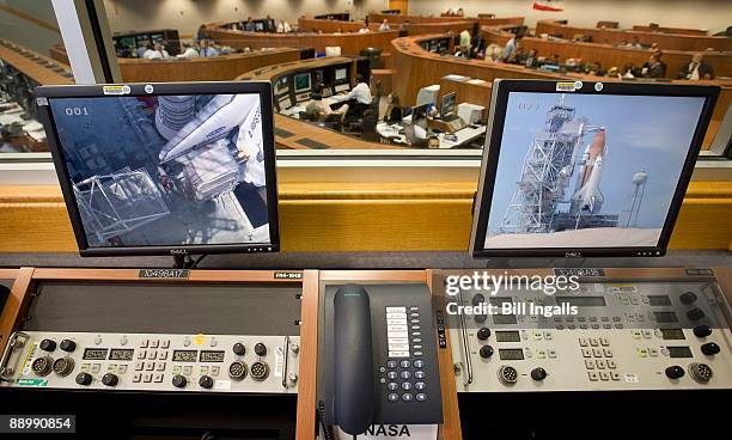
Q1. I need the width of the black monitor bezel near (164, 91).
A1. 39.8 cm

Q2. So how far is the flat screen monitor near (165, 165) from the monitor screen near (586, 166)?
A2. 77.4 cm

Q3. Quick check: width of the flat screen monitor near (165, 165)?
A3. 41.5 cm

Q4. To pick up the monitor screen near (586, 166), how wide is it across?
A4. 45.8 cm

